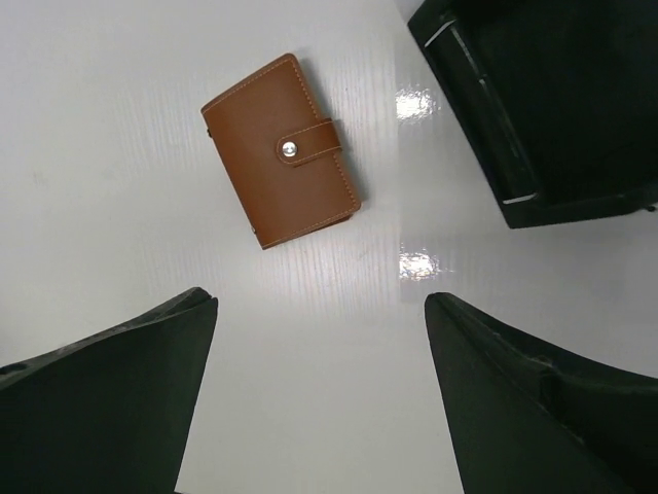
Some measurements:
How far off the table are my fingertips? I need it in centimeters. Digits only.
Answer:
13.7
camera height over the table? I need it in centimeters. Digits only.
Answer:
27.0
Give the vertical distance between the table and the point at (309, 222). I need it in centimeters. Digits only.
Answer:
1.9
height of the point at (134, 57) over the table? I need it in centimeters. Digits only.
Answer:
0.0
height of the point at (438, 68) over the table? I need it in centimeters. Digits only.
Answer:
3.6
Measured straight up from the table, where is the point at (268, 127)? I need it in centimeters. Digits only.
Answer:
1.8
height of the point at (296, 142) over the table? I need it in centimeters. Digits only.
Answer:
2.0
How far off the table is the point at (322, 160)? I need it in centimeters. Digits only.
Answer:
1.9
